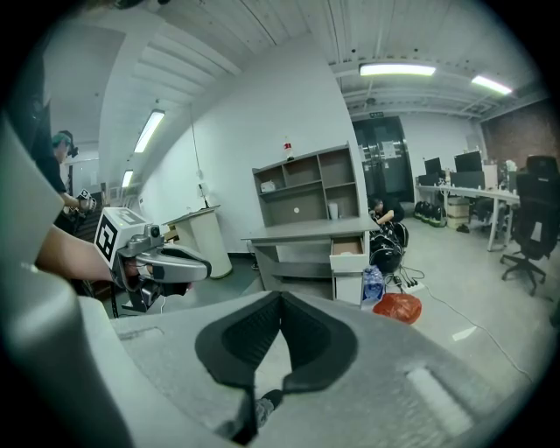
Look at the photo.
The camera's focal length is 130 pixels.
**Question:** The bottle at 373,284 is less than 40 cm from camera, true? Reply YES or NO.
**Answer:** NO.

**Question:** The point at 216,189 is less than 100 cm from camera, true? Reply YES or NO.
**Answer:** NO.

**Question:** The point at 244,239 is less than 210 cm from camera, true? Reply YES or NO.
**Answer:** YES.

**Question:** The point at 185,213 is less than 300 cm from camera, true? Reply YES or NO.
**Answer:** YES.

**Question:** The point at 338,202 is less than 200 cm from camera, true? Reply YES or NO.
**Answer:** YES.

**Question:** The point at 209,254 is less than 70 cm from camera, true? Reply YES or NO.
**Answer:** NO.

